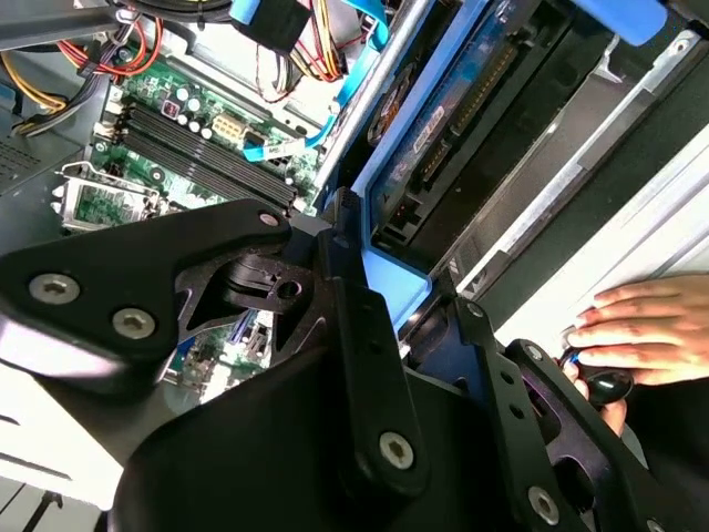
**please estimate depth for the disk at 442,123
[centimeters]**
The disk at 442,123 sits about 12.7 centimeters away.

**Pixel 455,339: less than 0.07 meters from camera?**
nope

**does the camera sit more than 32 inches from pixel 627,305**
nope

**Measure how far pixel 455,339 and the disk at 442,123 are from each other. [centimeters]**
Looks like 6.2 centimeters.

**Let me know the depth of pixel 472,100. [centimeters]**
It's about 12.2 centimeters away.

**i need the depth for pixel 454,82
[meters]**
About 0.127 meters from the camera.

